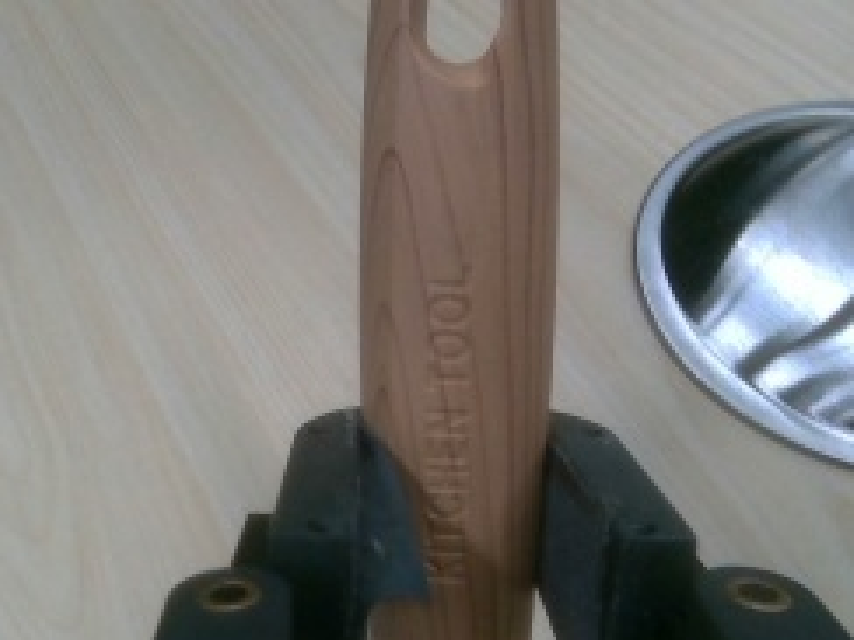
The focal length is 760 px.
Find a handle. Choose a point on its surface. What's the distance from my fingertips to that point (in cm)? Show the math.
Where the fingertips would meet: at (436, 463), depth ≈ 11.2 cm
Handle: at (463, 117), depth ≈ 7.8 cm
Ahead = object depth - fingertip depth = 7.8 - 11.2 = -3.4 cm
Right of the fingertips ≈ 0.0 cm
Down from the fingertips ≈ -3.8 cm
Straight-line distance = √(ahead² + right² + down²) = √((-3.4)² + 0.0² + (-3.8)²) = 5.1 cm
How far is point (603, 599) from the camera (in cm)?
7.6
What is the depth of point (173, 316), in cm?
25.4
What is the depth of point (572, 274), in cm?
24.3
